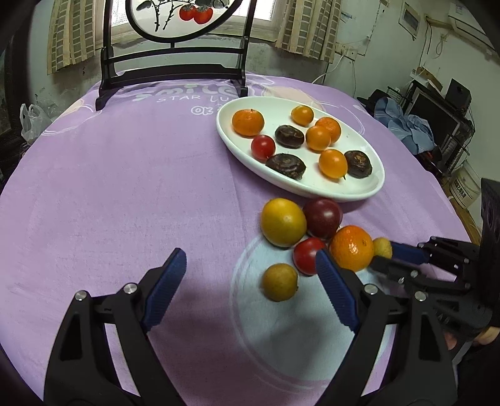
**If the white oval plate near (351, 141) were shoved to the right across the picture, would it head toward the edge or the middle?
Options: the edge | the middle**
the edge

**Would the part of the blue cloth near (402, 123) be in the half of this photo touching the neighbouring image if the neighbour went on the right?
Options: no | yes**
yes

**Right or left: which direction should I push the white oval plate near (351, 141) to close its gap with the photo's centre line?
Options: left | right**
left

